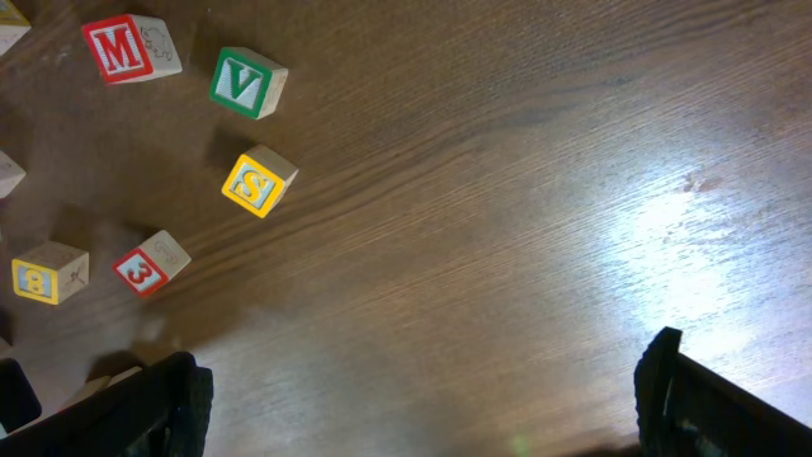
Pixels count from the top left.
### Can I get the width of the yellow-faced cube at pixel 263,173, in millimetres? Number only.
32

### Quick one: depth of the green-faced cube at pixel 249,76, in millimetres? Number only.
226

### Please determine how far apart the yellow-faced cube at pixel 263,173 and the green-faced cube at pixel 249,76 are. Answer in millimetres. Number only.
55

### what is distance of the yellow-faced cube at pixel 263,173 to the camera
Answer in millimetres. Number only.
248

